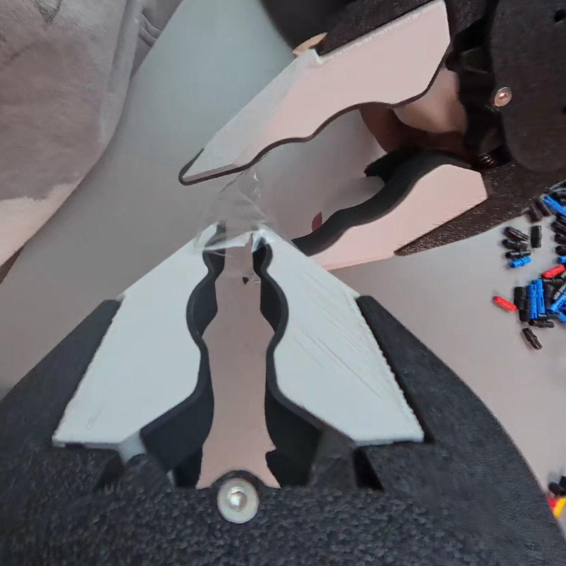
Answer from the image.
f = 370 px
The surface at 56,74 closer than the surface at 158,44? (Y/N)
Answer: Y
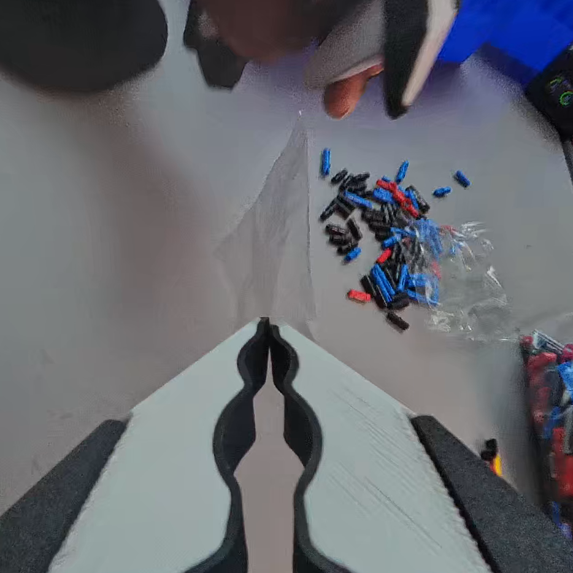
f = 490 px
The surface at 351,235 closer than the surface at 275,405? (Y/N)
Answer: N
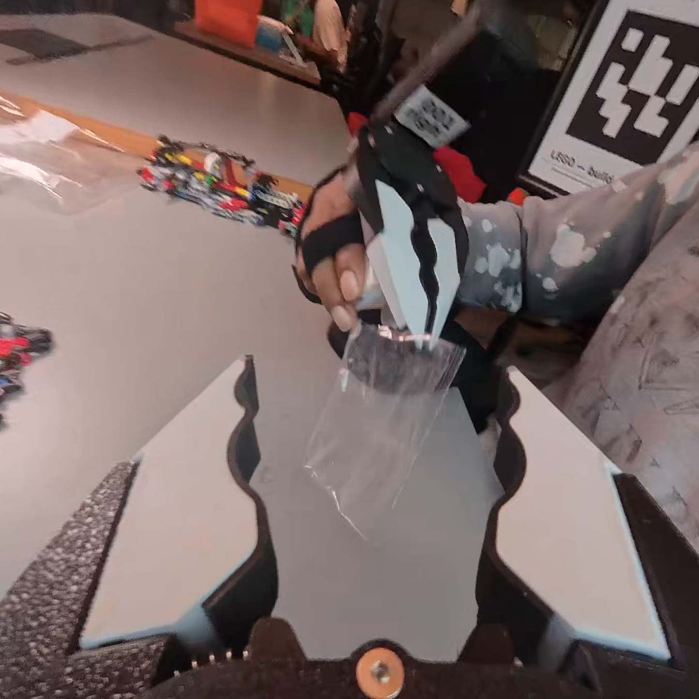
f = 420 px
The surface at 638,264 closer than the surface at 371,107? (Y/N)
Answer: Y
